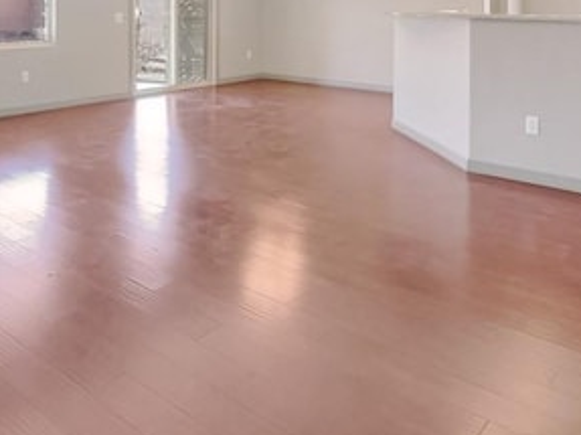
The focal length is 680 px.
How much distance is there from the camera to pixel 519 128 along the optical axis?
4931mm

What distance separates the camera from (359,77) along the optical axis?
987cm

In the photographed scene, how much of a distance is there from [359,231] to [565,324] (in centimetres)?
125

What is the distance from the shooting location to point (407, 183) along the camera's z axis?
4875 mm

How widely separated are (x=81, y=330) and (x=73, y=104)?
19.3 ft

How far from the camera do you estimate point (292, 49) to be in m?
10.5

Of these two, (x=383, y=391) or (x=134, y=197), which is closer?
(x=383, y=391)

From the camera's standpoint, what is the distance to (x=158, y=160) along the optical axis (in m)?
5.29

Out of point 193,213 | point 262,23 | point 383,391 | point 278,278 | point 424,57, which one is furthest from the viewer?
point 262,23

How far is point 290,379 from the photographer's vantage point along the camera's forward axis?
2.27 meters

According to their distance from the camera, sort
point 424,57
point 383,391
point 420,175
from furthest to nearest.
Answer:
1. point 424,57
2. point 420,175
3. point 383,391

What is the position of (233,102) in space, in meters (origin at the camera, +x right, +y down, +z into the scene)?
(-0.73, -1.46, 8.48)

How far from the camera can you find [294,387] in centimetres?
223

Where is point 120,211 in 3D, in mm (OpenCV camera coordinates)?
(-1016, -39, 3964)

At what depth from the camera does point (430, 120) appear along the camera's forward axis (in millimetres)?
6028

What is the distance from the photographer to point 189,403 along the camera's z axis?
2.09 meters

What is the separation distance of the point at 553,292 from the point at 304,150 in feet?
9.87

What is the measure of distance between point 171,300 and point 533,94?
3132 mm

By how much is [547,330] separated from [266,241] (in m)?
1.38

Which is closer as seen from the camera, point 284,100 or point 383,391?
point 383,391

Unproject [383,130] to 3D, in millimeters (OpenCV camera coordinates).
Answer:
(882, -870, 6821)

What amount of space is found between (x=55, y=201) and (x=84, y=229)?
63 centimetres

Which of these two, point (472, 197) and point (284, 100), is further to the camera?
point (284, 100)
